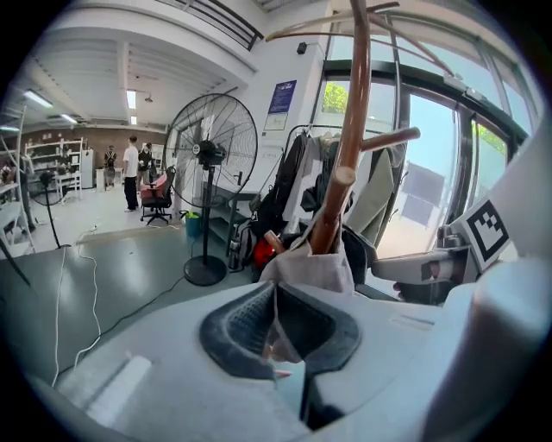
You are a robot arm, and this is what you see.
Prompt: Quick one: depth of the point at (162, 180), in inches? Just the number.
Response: 88.5

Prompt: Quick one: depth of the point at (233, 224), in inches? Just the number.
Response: 51.2

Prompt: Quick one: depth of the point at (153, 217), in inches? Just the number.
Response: 79.7

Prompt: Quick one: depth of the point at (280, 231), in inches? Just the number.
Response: 49.3

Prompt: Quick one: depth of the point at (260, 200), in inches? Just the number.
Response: 54.1

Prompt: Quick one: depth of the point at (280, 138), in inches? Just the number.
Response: 48.6

